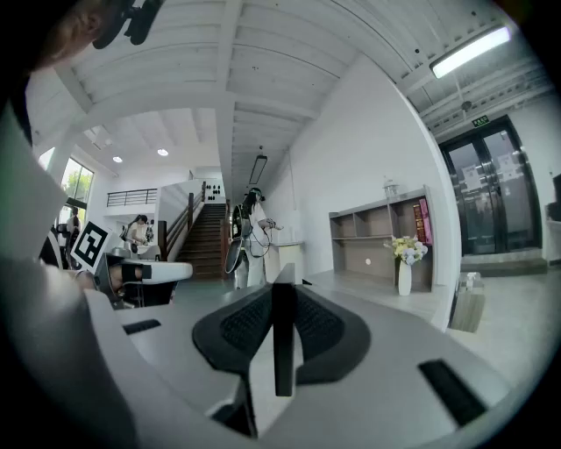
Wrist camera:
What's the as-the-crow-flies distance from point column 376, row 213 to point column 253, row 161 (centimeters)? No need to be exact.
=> 279 centimeters.
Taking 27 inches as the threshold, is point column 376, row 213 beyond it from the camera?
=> Yep.
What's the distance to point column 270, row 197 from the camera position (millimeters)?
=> 3865 millimeters.
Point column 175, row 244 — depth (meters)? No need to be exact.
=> 3.00 meters.
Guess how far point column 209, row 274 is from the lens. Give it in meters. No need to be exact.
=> 2.76 meters.
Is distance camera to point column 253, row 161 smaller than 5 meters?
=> Yep.
